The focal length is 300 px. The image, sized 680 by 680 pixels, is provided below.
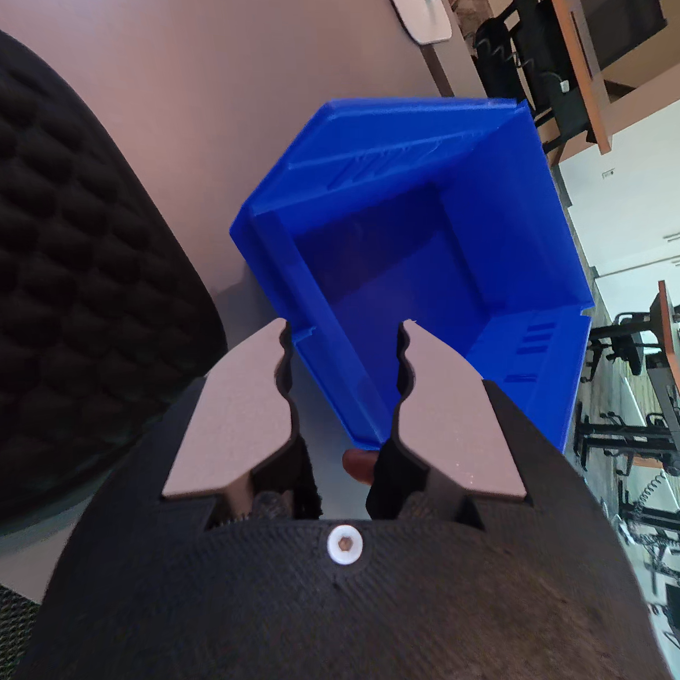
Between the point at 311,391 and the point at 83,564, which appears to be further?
the point at 311,391

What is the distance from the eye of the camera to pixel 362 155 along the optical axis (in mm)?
152

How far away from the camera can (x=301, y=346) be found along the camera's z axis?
16.0cm

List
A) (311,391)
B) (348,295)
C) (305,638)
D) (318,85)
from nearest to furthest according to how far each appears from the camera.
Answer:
(305,638) < (311,391) < (348,295) < (318,85)

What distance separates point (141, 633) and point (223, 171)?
0.207 meters

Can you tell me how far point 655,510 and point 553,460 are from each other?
4355 mm

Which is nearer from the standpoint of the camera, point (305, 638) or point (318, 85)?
point (305, 638)

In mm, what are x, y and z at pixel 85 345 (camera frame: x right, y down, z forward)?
(-98, 2, 116)

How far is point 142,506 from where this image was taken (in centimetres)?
5.9

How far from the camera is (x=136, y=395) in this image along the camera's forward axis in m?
0.123

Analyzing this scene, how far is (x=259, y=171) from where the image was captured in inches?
7.84

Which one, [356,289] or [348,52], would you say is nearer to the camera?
[356,289]

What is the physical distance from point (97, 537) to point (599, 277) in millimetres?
5534

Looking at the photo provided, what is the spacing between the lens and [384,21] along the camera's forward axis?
13.19 inches

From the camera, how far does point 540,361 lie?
0.253 metres

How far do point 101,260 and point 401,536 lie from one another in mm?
146

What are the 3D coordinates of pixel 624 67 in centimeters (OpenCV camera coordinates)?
(394.2, -377.4, 404.5)

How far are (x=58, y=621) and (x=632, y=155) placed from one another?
501.3 centimetres

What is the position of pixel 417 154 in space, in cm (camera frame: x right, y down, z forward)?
(5.4, -12.9, 20.5)

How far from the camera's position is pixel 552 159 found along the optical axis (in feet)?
12.160

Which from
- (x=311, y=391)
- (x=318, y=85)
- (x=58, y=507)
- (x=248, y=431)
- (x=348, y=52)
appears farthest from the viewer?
(x=348, y=52)

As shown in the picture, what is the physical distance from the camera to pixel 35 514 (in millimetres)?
103

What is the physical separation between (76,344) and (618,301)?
5.744 meters
